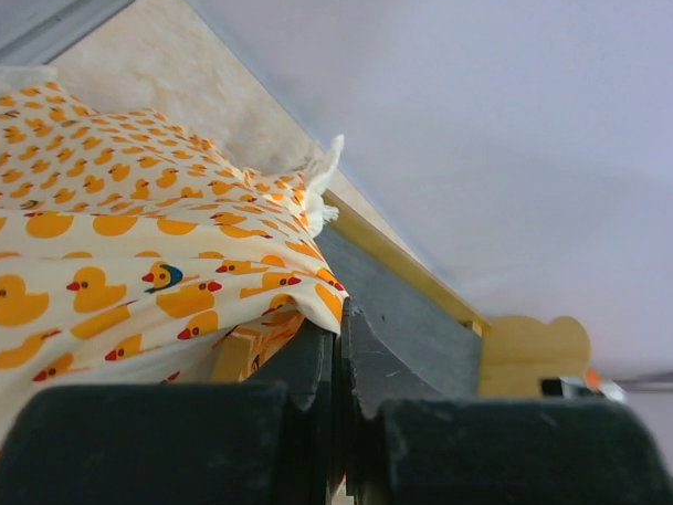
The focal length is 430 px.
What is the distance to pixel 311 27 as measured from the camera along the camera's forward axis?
1.913 ft

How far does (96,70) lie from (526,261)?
734 millimetres

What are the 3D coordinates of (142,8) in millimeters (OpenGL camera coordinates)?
(-248, 311, -545)

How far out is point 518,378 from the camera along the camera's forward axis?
0.714 metres

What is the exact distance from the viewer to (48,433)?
0.104ft

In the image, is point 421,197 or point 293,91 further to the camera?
point 421,197

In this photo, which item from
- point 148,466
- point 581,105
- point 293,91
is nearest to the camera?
point 148,466

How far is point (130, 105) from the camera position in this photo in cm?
50.4

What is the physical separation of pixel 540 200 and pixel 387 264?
26.9cm

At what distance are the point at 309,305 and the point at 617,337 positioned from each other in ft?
3.209

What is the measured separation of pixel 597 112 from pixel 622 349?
23.30 inches

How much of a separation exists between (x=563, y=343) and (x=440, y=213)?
0.962 feet

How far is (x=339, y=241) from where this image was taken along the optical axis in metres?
0.600

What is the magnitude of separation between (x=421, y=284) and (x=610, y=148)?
0.328 metres

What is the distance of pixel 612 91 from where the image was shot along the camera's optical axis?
52.7 cm

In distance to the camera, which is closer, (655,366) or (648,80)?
(648,80)

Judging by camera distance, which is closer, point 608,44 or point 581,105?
point 608,44

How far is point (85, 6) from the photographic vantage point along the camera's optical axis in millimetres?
508

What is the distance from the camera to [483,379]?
75.4 cm

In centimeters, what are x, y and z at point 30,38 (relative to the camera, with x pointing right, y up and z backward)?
(-32.8, 23.0, -45.8)

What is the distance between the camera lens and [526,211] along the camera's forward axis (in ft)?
2.333

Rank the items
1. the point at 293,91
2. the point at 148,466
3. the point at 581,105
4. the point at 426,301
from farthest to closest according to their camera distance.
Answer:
the point at 426,301
the point at 293,91
the point at 581,105
the point at 148,466

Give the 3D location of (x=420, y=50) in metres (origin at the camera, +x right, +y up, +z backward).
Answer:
(0.110, 0.264, -0.562)
